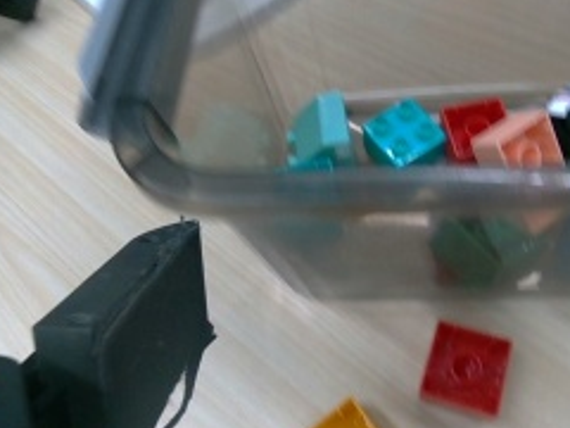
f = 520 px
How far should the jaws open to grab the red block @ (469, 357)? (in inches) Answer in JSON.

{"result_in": 1.2}

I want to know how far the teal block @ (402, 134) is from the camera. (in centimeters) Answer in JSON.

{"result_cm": 26.5}

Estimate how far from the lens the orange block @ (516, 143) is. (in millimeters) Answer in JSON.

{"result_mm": 237}

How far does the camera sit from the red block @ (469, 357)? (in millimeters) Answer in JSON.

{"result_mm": 215}

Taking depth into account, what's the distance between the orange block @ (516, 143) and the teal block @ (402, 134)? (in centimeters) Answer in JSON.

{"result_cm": 5.8}

